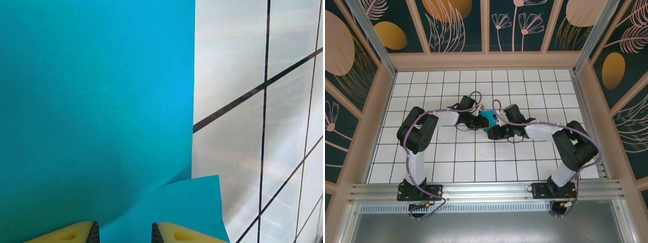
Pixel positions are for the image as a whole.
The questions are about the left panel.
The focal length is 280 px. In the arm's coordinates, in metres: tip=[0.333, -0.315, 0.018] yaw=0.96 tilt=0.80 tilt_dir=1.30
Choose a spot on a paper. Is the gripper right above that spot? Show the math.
Paper: pixel (38, 102)
Where the gripper would land: (108, 224)
Gap right in the picture ≈ -0.024 m
Gap up in the picture ≈ 0.046 m
Picture right, in the arm's axes = (cos(yaw), sin(yaw)) = (cos(0.96), sin(0.96)) = (0.574, 0.819)
Picture up, in the arm's axes = (-sin(yaw), cos(yaw)) = (-0.819, 0.574)
Move = gap right × picture right + gap up × picture up = -0.024 × (0.574, 0.819) + 0.046 × (-0.819, 0.574) = (-0.051, 0.007) m
Target = tip + move = (0.333, -0.315) + (-0.051, 0.007) = (0.282, -0.308) m
Distance to move = √((-0.051)² + 0.007²) = 0.051 m
Lined up (within 0.02 m)? 0.051 ≥ 0.02, so no
